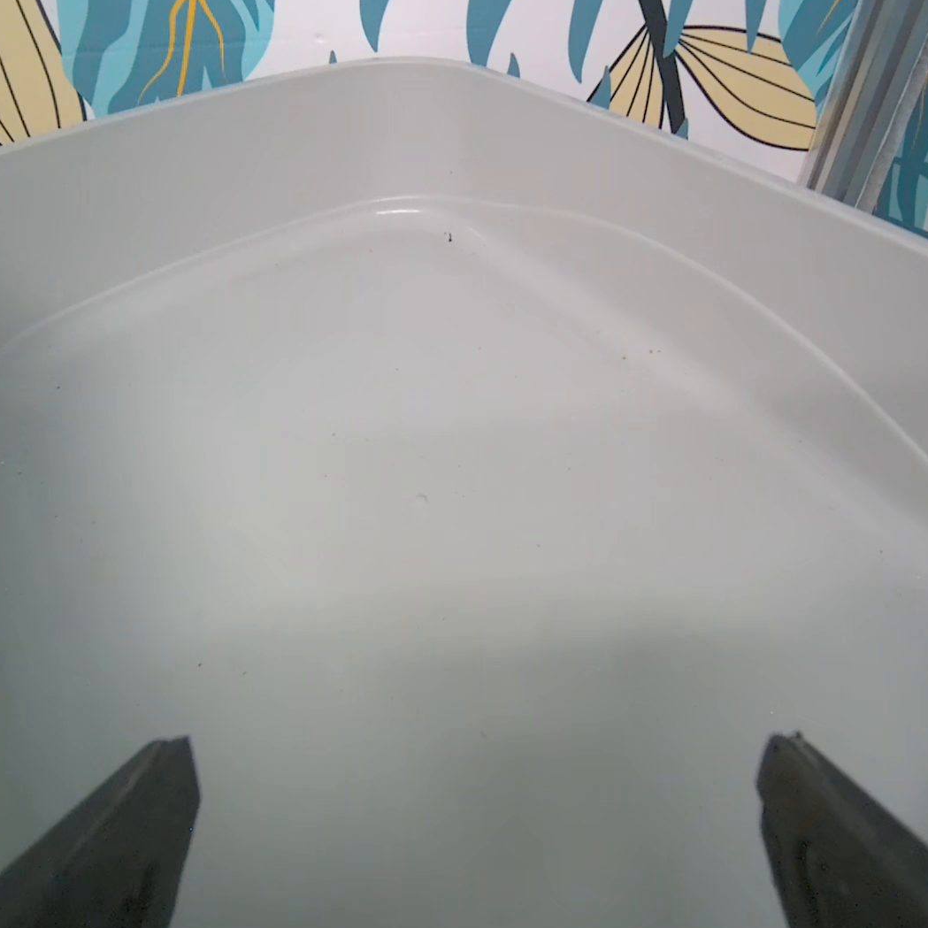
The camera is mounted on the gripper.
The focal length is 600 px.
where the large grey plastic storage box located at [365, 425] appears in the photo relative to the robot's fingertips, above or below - above
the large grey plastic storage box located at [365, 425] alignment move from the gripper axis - left: 5.1 centimetres, down: 3.4 centimetres
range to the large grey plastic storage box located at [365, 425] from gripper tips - 19.6 centimetres
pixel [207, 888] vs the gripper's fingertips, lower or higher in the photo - lower
